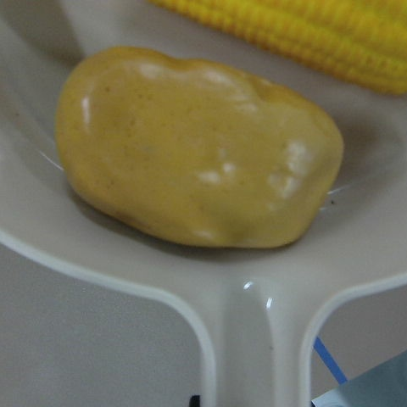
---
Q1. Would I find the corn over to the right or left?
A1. Right

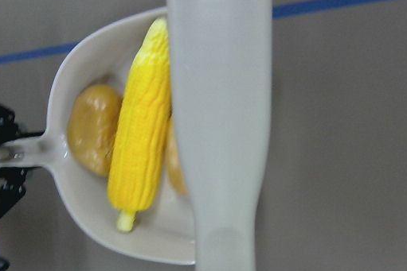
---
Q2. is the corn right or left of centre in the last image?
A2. Left

